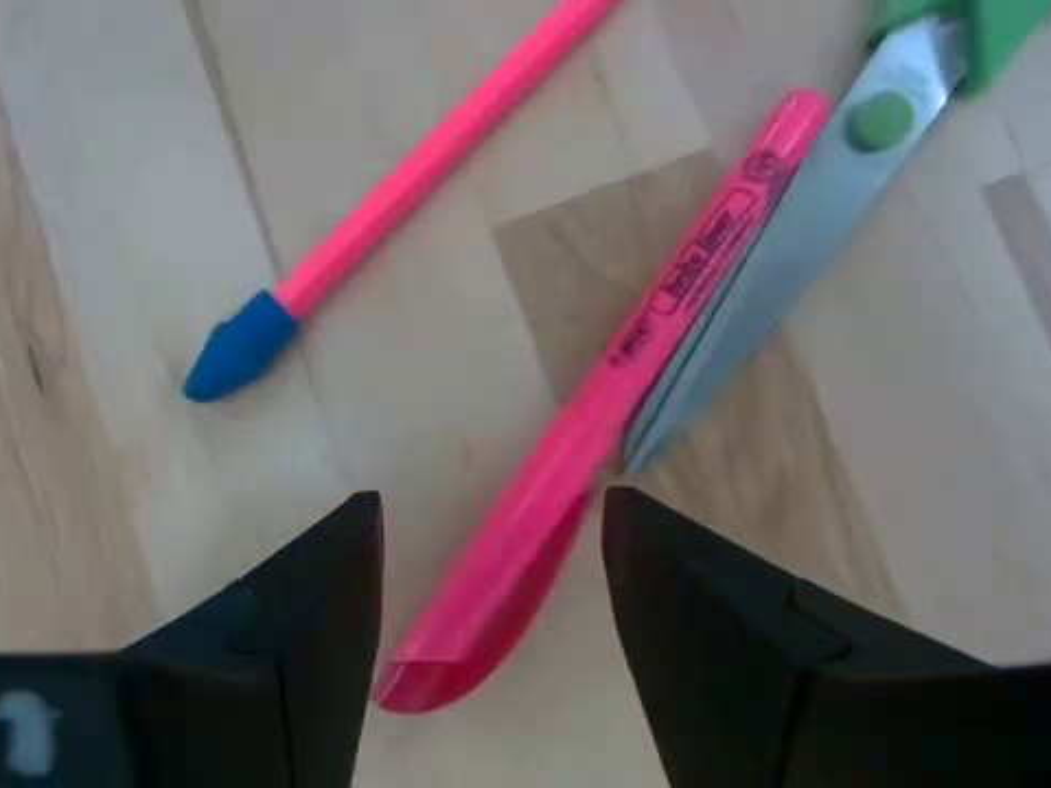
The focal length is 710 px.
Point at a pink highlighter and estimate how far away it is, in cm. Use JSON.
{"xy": [467, 631], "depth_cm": 12.7}
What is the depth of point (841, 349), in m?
0.13
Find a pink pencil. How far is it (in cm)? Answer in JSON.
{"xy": [248, 340], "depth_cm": 13.5}
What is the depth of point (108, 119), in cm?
14.9
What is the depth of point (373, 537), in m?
0.09
